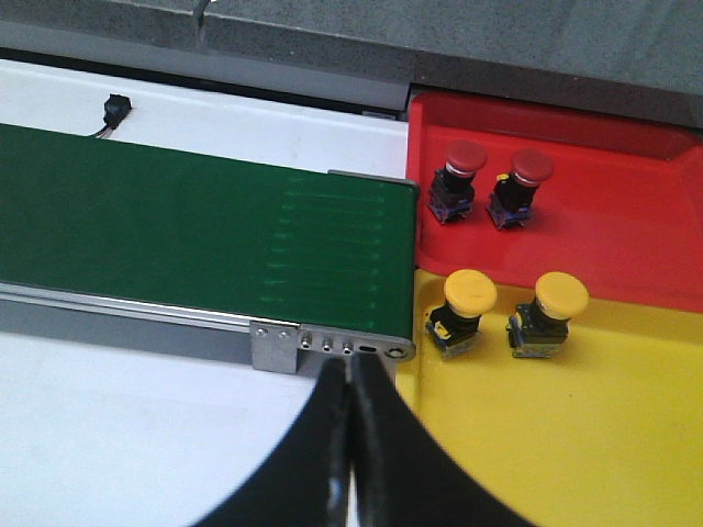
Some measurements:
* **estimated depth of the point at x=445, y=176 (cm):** 49.1
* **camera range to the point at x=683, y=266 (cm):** 51.8
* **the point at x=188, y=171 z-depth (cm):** 44.1
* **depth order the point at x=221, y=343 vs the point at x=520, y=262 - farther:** point at x=520, y=262
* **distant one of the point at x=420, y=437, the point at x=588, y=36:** point at x=588, y=36
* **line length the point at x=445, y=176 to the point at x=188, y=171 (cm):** 22.4
